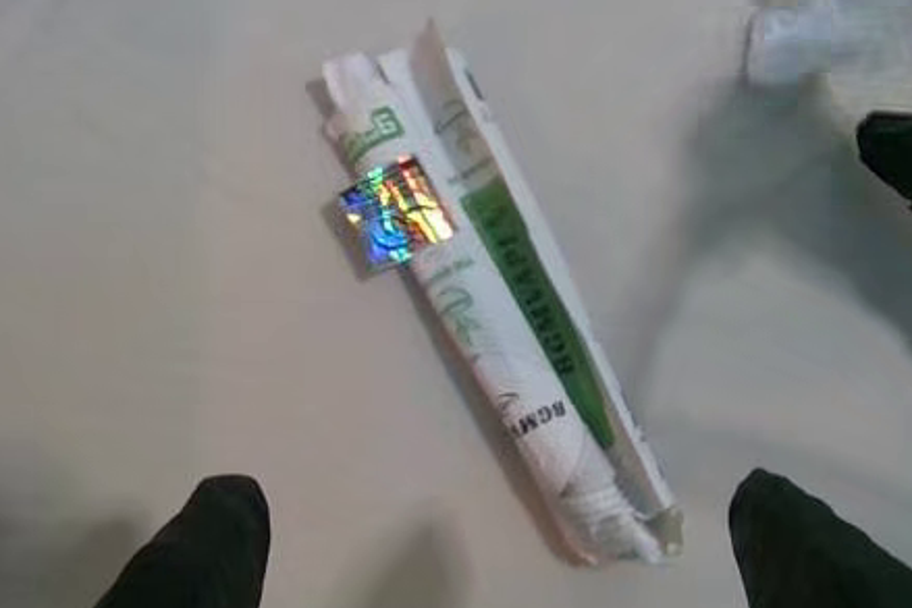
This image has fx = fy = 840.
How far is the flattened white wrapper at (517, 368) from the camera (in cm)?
20.1
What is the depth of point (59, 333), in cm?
17.3
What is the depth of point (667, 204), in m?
0.213
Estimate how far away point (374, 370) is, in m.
0.185
